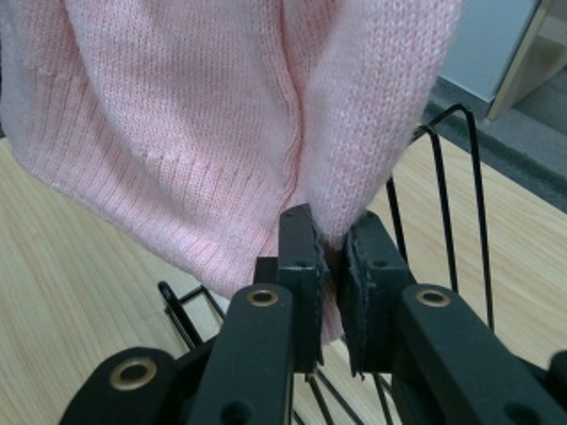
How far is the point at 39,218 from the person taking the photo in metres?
0.37

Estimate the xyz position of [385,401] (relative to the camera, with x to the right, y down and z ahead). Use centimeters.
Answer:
(6.8, 12.5, 25.2)

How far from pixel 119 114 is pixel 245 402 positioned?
11.7 cm

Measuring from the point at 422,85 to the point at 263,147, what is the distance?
6.7cm

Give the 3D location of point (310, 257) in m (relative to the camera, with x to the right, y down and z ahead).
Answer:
(0.006, 0.009, 0.080)

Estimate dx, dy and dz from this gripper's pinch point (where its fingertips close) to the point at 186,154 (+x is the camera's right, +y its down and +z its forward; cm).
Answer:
(-4.8, -2.8, 3.3)

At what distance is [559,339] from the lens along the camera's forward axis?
0.933 ft

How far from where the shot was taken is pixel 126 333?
11.62 inches

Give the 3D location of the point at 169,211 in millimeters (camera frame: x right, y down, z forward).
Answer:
(-46, 0, 156)

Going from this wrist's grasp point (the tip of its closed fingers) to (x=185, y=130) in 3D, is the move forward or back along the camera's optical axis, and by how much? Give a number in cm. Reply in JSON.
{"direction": "forward", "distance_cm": 3.0}

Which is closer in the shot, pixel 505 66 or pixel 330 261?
pixel 330 261

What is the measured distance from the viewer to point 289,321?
0.209 feet

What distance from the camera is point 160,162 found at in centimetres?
14.3

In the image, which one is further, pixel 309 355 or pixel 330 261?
pixel 330 261

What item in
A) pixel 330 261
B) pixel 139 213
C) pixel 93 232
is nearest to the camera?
pixel 330 261

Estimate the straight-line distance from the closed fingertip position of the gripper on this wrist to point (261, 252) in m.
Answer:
0.03

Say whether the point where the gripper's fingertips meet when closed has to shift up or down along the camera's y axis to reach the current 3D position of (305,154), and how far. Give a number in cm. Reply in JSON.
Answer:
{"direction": "up", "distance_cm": 2.2}

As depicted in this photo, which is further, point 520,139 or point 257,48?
point 520,139

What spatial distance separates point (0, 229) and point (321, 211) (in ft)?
1.25

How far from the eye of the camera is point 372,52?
0.07m

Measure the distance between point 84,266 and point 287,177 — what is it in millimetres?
277

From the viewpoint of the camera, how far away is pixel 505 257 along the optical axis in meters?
0.33

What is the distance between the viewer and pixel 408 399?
6.8cm

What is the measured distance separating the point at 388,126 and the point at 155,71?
8.7cm

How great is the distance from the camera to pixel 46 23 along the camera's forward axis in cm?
12.1

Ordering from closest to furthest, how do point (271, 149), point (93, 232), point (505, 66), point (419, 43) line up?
1. point (419, 43)
2. point (271, 149)
3. point (93, 232)
4. point (505, 66)

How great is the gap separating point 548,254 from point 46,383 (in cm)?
41.3
